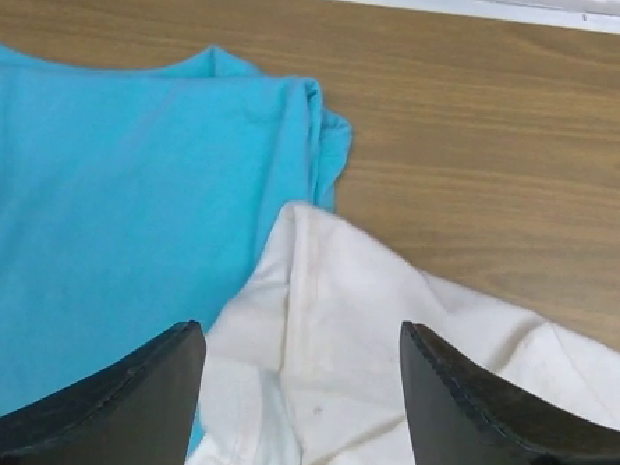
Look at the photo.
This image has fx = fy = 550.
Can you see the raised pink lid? no
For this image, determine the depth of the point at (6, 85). 294 mm
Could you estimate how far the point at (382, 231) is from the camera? 292 mm
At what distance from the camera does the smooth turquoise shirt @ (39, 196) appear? 289 mm
